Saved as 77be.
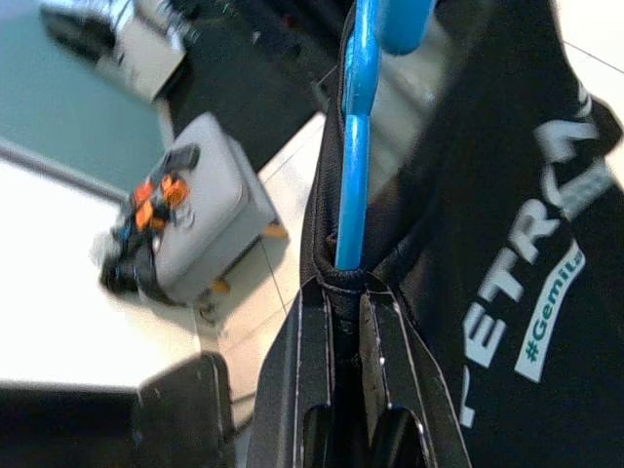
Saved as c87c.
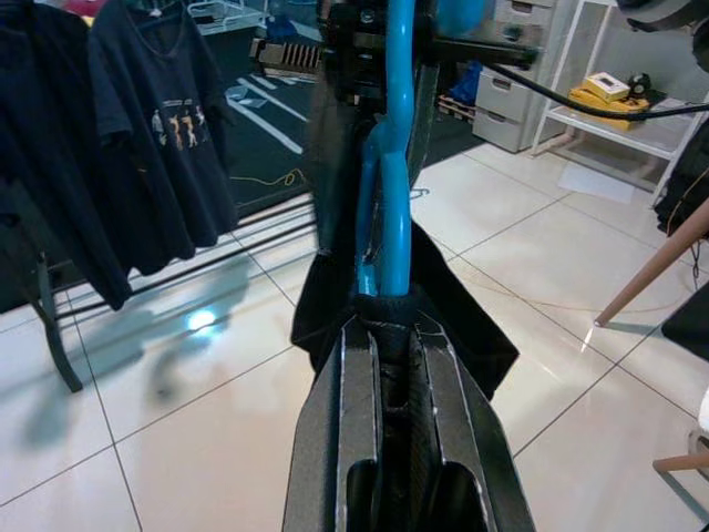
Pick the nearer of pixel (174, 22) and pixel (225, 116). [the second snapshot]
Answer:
Pretty sure it's pixel (174, 22).
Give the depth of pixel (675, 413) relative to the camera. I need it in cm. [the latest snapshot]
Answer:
106.5 centimetres from the camera.
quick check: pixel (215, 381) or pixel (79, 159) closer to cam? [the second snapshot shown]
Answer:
That would be pixel (79, 159).
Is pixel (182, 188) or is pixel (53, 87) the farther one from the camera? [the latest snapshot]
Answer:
That's pixel (182, 188).
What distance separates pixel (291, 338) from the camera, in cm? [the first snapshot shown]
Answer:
Maybe 8.1 centimetres.
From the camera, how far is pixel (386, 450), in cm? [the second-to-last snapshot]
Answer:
Roughly 6.7 centimetres.
